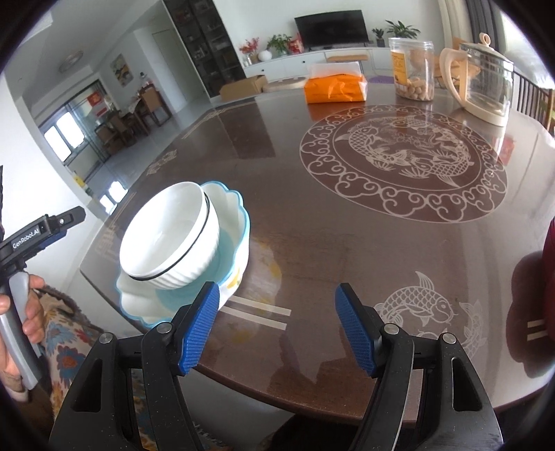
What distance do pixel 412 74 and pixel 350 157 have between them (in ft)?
1.043

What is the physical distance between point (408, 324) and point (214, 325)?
0.579 feet

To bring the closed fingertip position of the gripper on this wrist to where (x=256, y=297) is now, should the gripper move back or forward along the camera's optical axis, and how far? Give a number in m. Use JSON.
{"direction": "forward", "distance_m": 0.067}

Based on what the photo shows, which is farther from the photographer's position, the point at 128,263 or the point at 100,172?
the point at 100,172

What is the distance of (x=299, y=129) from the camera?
0.375 meters

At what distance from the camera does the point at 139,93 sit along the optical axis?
9.435ft

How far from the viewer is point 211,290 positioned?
0.104 m

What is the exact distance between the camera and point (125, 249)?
0.185m

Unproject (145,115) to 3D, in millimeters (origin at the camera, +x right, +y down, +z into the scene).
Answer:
(-2500, -2232, 3175)

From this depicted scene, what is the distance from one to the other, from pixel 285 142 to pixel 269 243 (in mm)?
213

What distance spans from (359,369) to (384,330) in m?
0.094

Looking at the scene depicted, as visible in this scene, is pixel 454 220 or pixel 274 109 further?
pixel 274 109

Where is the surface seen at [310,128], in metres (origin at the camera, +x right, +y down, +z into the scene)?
(0.068, -0.189, 0.366)

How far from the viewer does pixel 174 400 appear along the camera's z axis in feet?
0.131

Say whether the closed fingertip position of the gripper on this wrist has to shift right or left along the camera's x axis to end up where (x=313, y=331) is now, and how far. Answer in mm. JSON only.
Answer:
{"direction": "right", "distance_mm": 31}

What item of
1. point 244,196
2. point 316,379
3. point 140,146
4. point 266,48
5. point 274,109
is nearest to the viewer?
point 316,379

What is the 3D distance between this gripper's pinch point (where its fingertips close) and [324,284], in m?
0.071

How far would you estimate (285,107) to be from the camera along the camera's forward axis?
474 millimetres

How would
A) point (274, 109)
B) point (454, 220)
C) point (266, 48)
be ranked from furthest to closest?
point (266, 48)
point (274, 109)
point (454, 220)

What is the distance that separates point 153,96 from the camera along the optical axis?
3015 mm

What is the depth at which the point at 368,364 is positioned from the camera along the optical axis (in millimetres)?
62

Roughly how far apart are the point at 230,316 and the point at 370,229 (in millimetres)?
163

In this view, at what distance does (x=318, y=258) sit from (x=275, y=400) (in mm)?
137

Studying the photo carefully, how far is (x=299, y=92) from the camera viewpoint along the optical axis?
0.528m

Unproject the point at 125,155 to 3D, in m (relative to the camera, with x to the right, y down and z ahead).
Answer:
(-2.908, -1.451, 3.269)

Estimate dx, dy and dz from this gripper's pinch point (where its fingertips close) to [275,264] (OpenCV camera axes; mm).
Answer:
(0, -1, 83)

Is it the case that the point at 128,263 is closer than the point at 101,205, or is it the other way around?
the point at 128,263
